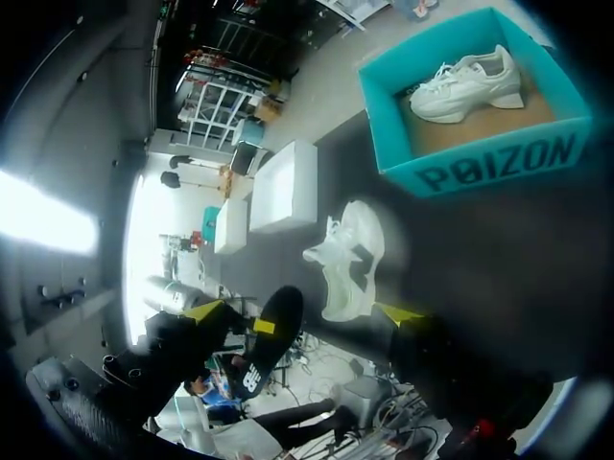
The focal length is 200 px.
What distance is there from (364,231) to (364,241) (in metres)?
0.024

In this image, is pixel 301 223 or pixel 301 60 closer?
pixel 301 223

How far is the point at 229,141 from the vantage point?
449.4 cm

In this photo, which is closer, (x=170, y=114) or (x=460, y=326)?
(x=460, y=326)

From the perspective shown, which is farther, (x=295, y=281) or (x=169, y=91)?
(x=169, y=91)

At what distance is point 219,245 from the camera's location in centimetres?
134.2

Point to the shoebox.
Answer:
[489, 164]

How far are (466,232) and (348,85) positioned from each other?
2.105m

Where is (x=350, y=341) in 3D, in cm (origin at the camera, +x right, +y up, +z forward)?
(13.7, -30.2, 48.4)

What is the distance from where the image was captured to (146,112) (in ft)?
9.514

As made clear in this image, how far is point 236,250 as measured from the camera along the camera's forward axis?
141.2 cm

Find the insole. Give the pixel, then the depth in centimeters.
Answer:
(269, 340), 34.9 centimeters

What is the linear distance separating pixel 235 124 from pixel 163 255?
3.426 metres

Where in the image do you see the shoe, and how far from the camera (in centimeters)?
(350, 259), 42.5 centimeters

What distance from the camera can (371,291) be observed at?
1.449ft

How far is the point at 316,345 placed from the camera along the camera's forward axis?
1701 mm

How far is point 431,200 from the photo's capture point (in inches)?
13.90

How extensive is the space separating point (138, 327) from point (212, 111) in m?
4.878

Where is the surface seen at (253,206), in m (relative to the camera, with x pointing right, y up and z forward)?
(-0.221, 0.117, 0.937)

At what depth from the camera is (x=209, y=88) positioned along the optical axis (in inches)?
115.09
